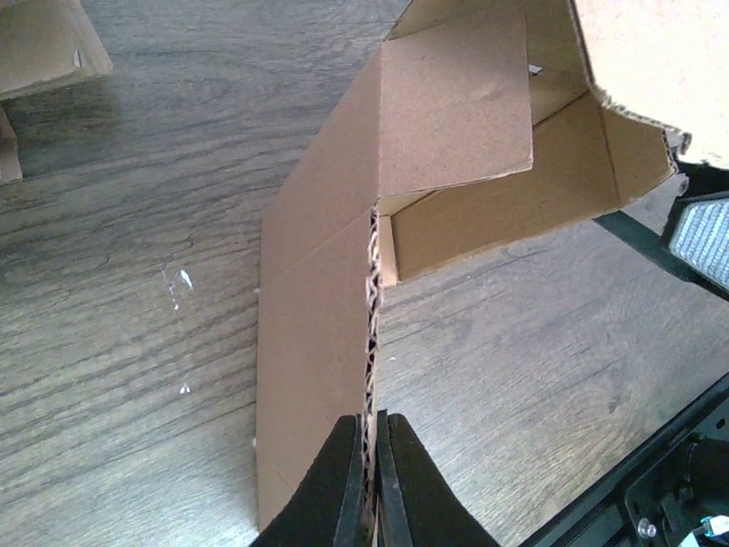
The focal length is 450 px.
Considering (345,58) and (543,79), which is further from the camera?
(345,58)

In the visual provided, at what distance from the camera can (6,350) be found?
0.221 m

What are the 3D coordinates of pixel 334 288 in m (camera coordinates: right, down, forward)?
(-0.010, 0.003, 0.131)

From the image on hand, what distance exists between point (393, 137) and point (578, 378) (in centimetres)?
34.1

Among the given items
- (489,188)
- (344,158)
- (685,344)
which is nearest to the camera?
(344,158)

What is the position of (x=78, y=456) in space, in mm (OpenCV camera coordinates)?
(-149, 91, 226)

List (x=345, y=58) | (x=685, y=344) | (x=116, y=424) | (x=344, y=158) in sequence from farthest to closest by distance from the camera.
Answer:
1. (x=685, y=344)
2. (x=345, y=58)
3. (x=116, y=424)
4. (x=344, y=158)

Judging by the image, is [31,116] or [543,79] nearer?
[543,79]

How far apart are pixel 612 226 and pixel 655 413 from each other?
30.4 cm

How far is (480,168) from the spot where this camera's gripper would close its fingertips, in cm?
6.4

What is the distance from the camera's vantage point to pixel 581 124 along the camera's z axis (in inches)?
6.09

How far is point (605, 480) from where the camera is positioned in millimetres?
374

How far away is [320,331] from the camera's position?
0.140 meters

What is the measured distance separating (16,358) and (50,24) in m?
0.173

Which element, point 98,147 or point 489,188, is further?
point 98,147

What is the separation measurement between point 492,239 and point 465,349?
0.151 m

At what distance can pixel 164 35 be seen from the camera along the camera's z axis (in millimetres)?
279

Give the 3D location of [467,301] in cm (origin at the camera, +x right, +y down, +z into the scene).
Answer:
(7.6, 1.8, 34.3)

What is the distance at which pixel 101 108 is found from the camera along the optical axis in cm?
25.7

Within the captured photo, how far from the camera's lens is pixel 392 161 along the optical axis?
0.109m

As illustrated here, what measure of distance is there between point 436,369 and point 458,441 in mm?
54

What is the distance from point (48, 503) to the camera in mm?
218

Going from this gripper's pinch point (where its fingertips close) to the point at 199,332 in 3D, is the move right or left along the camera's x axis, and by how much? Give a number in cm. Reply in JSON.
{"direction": "left", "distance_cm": 9.9}

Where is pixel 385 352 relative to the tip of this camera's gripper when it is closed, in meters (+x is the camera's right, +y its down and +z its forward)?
(0.011, 0.017, 0.212)

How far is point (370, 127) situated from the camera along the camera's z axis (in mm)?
117

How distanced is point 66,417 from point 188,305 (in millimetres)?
82

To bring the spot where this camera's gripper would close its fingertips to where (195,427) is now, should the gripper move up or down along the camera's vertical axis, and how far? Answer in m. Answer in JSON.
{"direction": "down", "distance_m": 0.050}
